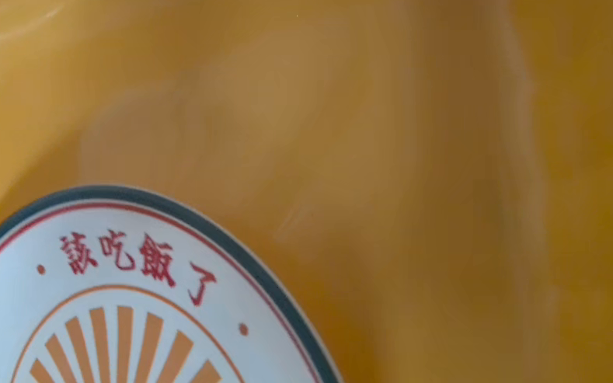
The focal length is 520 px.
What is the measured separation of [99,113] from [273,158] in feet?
0.226

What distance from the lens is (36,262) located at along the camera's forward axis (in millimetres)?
162

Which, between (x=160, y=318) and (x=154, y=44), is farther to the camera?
(x=154, y=44)

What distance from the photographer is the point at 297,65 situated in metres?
0.157

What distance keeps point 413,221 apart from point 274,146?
0.146 ft

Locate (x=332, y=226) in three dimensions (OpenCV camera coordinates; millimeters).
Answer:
(6, 10, 150)

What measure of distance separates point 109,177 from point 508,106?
0.122m

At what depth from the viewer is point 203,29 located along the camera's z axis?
0.549 ft

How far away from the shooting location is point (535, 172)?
13.4cm

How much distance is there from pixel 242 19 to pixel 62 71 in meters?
0.073

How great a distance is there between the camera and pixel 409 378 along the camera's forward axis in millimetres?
138

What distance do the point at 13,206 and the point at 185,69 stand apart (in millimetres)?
87

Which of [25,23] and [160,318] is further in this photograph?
[25,23]

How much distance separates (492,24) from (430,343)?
0.073m

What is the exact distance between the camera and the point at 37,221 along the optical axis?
0.527 feet

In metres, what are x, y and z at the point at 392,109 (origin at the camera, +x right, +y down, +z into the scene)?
(0.021, -0.019, 0.148)

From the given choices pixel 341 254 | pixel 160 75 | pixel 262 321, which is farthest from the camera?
pixel 160 75

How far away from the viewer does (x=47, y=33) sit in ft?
0.606

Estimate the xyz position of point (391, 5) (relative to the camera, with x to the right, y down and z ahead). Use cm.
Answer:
(2.0, -4.5, 14.9)

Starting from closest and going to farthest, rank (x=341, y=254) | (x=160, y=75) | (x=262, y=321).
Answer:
(x=262, y=321)
(x=341, y=254)
(x=160, y=75)

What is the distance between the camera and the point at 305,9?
0.157 metres

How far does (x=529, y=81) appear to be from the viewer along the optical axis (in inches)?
5.31

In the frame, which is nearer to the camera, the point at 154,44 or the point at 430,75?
the point at 430,75
